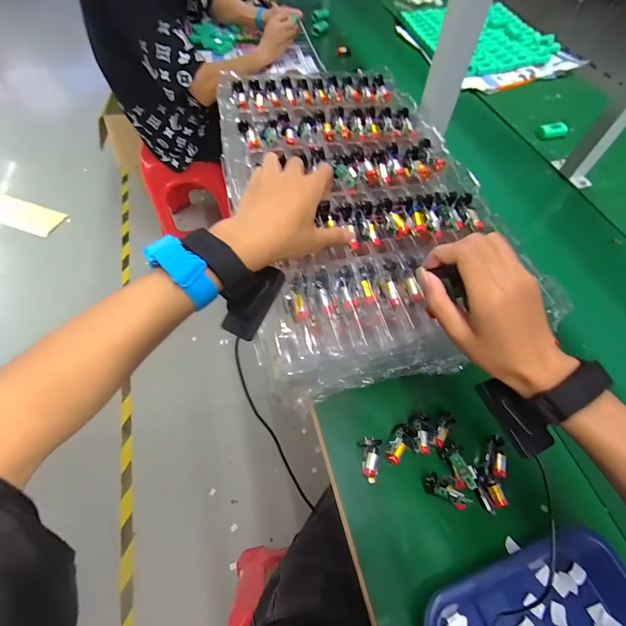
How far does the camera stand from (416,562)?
39.1 cm

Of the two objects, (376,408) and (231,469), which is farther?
(231,469)

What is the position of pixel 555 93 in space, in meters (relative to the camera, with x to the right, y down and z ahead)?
(0.728, -0.660, 0.975)

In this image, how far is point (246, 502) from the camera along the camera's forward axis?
1057 mm

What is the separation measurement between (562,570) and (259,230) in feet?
1.76

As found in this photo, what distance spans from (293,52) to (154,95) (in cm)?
47.1

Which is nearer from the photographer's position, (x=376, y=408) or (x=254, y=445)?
(x=376, y=408)

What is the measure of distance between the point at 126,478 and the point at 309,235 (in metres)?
1.18

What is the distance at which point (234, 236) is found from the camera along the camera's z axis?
0.838ft

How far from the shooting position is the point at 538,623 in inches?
14.54

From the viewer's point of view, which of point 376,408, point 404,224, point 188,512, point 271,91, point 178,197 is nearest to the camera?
point 404,224

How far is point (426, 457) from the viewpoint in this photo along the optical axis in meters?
0.46

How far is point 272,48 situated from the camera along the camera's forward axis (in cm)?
100.6

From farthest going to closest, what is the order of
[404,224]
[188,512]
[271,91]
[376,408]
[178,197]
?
[178,197], [188,512], [271,91], [376,408], [404,224]

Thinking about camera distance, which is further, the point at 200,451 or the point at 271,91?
the point at 200,451

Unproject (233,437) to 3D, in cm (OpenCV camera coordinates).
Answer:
(-27.7, 43.4, 113.2)

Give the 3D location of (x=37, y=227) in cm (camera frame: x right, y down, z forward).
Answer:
(-136.8, -42.3, 161.4)

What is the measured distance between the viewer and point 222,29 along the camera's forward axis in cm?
115.6

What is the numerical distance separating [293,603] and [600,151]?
102.1 cm

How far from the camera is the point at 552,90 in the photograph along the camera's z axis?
38.83 inches

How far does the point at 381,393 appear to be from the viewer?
49.9cm

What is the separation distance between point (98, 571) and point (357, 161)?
1.96 m

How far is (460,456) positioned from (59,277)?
1950 millimetres
